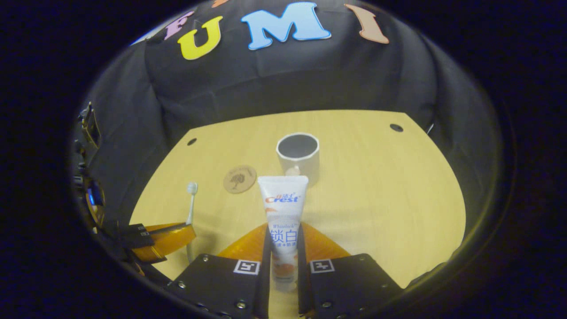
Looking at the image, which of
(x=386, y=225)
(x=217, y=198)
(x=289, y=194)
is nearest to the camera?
(x=289, y=194)

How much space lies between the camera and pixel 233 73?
503 millimetres

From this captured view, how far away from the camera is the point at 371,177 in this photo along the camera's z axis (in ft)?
0.864

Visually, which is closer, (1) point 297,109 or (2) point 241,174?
(2) point 241,174

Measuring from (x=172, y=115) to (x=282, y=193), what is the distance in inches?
41.39

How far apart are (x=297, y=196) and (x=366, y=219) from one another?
7.19 inches

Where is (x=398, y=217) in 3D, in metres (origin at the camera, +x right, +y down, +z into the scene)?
(0.214, 0.114, 0.183)

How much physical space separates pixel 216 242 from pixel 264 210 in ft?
0.413

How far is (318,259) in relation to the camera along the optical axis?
74 mm

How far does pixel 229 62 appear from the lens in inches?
18.16

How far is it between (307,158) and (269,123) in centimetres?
34.2

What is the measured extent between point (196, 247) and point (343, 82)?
75.7 centimetres

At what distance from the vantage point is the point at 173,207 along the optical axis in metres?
0.285

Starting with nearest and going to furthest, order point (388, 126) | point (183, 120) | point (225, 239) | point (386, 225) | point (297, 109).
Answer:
point (386, 225) < point (225, 239) < point (388, 126) < point (297, 109) < point (183, 120)

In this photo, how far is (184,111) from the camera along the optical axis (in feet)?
2.214

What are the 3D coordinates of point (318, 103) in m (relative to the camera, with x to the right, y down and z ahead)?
(0.148, -0.293, 0.554)

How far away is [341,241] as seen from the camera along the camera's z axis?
18.7 centimetres

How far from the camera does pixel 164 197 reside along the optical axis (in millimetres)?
313

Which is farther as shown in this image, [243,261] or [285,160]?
[285,160]

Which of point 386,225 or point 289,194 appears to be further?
point 386,225

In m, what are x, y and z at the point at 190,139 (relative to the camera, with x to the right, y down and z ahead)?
(-0.437, -0.127, 0.555)

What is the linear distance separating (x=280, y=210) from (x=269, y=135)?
14.48 inches

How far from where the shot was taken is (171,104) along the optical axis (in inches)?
25.23
